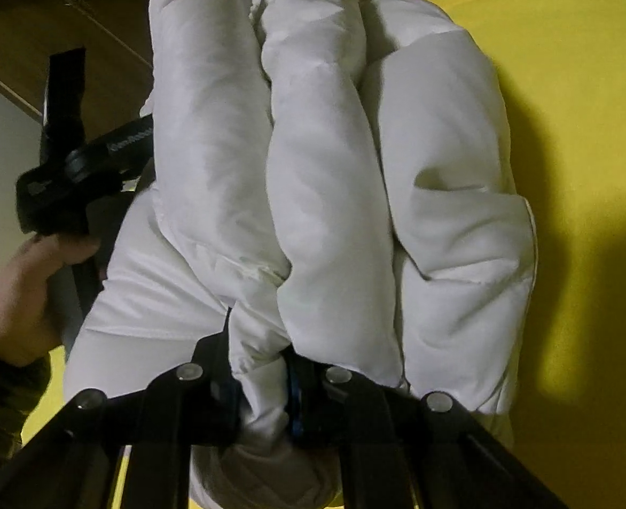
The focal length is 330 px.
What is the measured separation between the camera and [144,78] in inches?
41.52

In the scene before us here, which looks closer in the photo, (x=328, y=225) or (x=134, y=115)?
(x=328, y=225)

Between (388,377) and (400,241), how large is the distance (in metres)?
0.040

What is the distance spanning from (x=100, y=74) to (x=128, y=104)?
171mm

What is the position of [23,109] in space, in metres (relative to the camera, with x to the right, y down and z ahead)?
(-0.849, -0.419, 0.614)

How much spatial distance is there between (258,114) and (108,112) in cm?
112.8

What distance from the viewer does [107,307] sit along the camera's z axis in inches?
4.78

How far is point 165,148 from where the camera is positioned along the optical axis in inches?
4.09

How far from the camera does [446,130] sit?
0.298 ft

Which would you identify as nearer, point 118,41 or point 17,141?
point 17,141

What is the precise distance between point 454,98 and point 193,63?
0.300ft

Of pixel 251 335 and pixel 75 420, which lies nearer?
pixel 75 420

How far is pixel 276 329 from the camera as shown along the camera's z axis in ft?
0.307

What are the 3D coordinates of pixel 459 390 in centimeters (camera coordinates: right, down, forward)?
(4.4, 4.0, 8.4)

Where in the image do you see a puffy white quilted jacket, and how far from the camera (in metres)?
[324,174], 0.091 metres

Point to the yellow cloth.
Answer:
(592, 88)

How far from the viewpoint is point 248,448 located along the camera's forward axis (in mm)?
75

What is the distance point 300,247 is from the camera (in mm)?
91

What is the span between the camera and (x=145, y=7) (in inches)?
43.68
